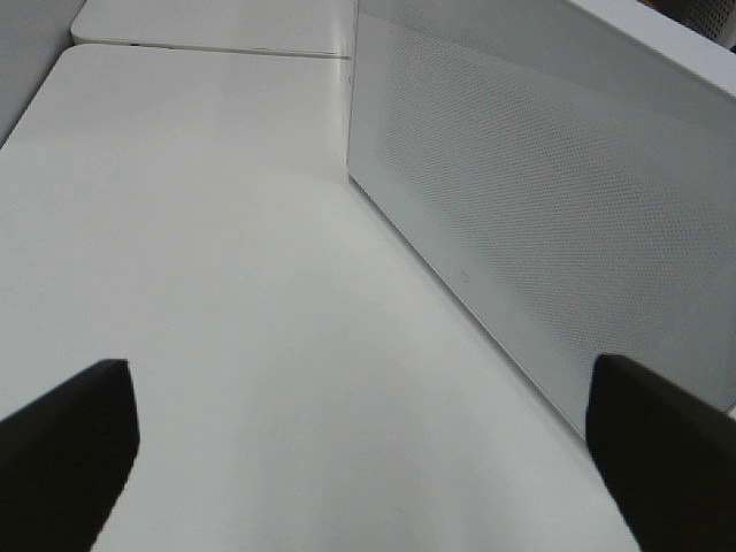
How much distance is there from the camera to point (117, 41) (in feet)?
2.17

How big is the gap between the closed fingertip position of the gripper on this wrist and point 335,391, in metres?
0.27

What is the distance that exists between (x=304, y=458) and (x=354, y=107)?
27.0 cm

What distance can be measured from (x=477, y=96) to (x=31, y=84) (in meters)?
0.49

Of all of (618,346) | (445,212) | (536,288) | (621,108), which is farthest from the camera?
(445,212)

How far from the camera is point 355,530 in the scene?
325mm

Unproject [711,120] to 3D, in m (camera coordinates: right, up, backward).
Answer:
(0.131, 0.049, -0.217)

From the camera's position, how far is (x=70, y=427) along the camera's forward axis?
95mm

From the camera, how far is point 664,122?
0.23m

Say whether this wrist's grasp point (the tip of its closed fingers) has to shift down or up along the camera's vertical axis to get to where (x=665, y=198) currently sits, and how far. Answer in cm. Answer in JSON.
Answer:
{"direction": "up", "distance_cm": 5.4}

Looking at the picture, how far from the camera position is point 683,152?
0.23 meters

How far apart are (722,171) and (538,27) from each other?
10.8 cm

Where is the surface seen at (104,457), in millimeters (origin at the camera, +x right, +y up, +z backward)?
(-48, -38, -106)

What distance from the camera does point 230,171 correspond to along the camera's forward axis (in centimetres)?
52.3

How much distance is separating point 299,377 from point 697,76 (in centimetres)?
28.5

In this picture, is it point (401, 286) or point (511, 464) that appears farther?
point (401, 286)

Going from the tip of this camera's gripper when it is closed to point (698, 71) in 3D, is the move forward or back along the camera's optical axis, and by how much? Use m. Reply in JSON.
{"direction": "forward", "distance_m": 0.094}

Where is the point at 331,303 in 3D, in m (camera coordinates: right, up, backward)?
(-0.026, -0.040, -0.430)

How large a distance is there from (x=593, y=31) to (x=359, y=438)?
10.34 inches

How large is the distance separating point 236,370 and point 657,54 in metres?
0.30

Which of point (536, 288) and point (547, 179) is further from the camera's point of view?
point (536, 288)

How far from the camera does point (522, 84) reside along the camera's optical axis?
0.30m

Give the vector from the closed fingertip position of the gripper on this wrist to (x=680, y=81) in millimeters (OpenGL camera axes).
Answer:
(122, 97, -101)

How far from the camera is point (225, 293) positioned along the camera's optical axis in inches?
16.97

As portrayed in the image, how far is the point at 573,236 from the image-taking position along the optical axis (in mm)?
302

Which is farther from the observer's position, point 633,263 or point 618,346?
point 618,346

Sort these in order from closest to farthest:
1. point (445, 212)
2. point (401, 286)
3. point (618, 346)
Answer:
1. point (618, 346)
2. point (445, 212)
3. point (401, 286)
